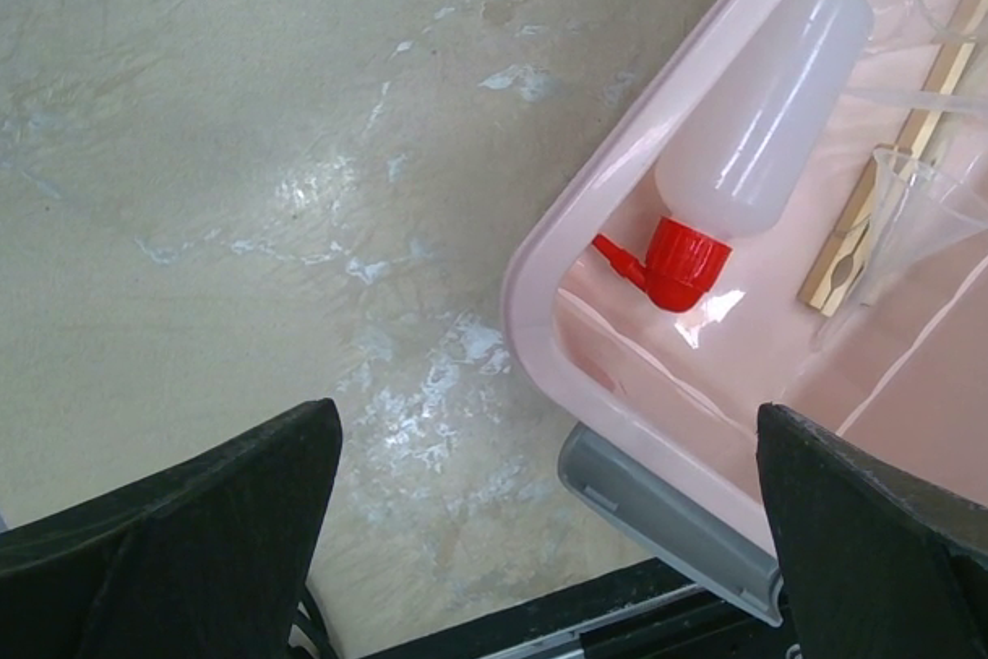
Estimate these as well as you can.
Prompt: If the gripper and the small translucent-white squeeze bottle at 730,163 were listed in the camera's left-to-right order, would the small translucent-white squeeze bottle at 730,163 come first?
A. yes
B. no
Response: B

Prompt: If the small translucent-white squeeze bottle at 730,163 were slid sideways to the farther side edge of the photo, which edge would it reach, left or right?
A. left
B. right
Response: A

